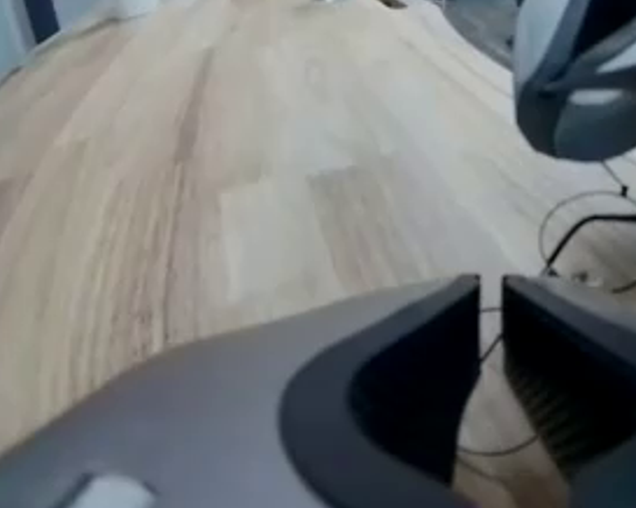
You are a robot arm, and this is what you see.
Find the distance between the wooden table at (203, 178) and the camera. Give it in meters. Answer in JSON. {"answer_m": 0.258}
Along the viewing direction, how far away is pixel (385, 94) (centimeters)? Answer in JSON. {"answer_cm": 28.8}
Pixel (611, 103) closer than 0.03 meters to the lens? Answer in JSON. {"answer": false}
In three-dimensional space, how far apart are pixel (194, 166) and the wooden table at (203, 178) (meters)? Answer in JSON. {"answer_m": 0.019}
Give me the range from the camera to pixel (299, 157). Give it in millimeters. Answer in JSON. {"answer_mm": 252}
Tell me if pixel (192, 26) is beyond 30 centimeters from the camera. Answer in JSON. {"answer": true}
